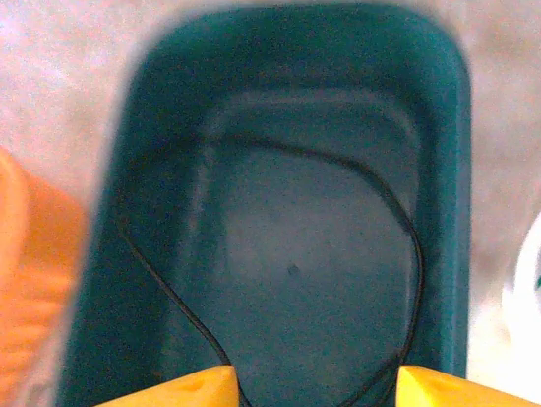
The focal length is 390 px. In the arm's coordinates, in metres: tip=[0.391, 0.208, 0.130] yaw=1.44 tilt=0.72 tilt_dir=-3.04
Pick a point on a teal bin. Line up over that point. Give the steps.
Teal bin: at (285, 252)
Going straight down, the gripper lands at: (359, 359)
Gap right in the image ≈ -0.040 m
Gap up in the image ≈ 0.059 m
Image right, in the arm's axes = (cos(yaw), sin(yaw)) = (cos(1.44), sin(1.44)) = (0.130, 0.991)
Image up, in the arm's axes = (-sin(yaw), cos(yaw)) = (-0.991, 0.130)
Move = gap right × image right + gap up × image up = -0.040 × (0.130, 0.991) + 0.059 × (-0.991, 0.130) = (-0.064, -0.032) m
New position = tip + move = (0.391, 0.208) + (-0.064, -0.032) = (0.327, 0.176) m
Distance to move = √((-0.064)² + (-0.032)²) = 0.072 m
Already lined up (within 0.02 m)? 0.072 ≥ 0.02, so no
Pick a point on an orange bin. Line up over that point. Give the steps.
Orange bin: at (42, 221)
Going straight down, the gripper lands at: (359, 359)
Gap right in the image ≈ -0.156 m
Gap up in the image ≈ 0.070 m
Image right, in the arm's axes = (cos(yaw), sin(yaw)) = (cos(1.44), sin(1.44)) = (0.130, 0.991)
Image up, in the arm's axes = (-sin(yaw), cos(yaw)) = (-0.991, 0.130)
Move = gap right × image right + gap up × image up = -0.156 × (0.130, 0.991) + 0.070 × (-0.991, 0.130) = (-0.090, -0.145) m
New position = tip + move = (0.391, 0.208) + (-0.090, -0.145) = (0.301, 0.063) m
Distance to move = √((-0.090)² + (-0.145)²) = 0.171 m
Already lined up (within 0.02 m)? 0.171 ≥ 0.02, so no
